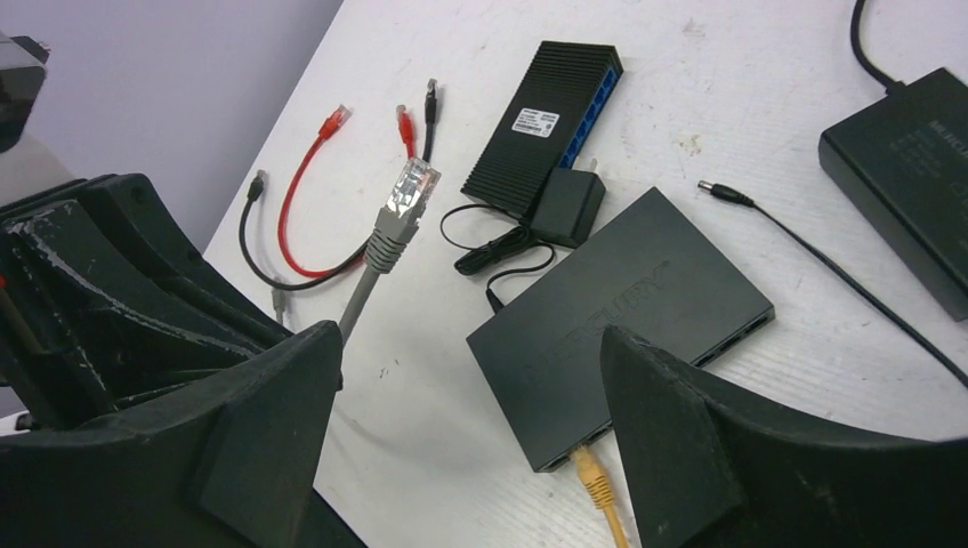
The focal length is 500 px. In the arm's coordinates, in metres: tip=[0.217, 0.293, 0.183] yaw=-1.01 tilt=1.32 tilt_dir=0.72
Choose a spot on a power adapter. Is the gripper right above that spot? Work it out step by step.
Power adapter: pixel (895, 148)
Where the gripper would land: (635, 407)
Offset right in the image ≈ 0.147 m
Offset up in the image ≈ 0.105 m
Image right, in the arm's axes = (cos(yaw), sin(yaw)) = (cos(-1.01), sin(-1.01)) = (0.532, -0.847)
Image up, in the arm's axes = (-sin(yaw), cos(yaw)) = (0.847, 0.532)
Move = offset right × image right + offset up × image up = 0.147 × (0.532, -0.847) + 0.105 × (0.847, 0.532) = (0.167, -0.069) m
Target = tip + move = (0.217, 0.293) + (0.167, -0.069) = (0.384, 0.224) m
Length of the move = √(0.167² + (-0.069)²) = 0.181 m
Lined up (within 0.02 m)? 0.181 ≥ 0.02, so no
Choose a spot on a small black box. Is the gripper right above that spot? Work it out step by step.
Small black box: pixel (646, 280)
Where the gripper would land: (635, 407)
Offset right in the image ≈ 0.021 m
Offset up in the image ≈ 0.068 m
Image right, in the arm's axes = (cos(yaw), sin(yaw)) = (cos(-1.01), sin(-1.01)) = (0.532, -0.847)
Image up, in the arm's axes = (-sin(yaw), cos(yaw)) = (0.847, 0.532)
Move = offset right × image right + offset up × image up = 0.021 × (0.532, -0.847) + 0.068 × (0.847, 0.532) = (0.069, 0.018) m
Target = tip + move = (0.217, 0.293) + (0.069, 0.018) = (0.286, 0.311) m
Length of the move = √(0.069² + 0.018²) = 0.071 m
Lined up (within 0.02 m)? 0.071 ≥ 0.02, so no
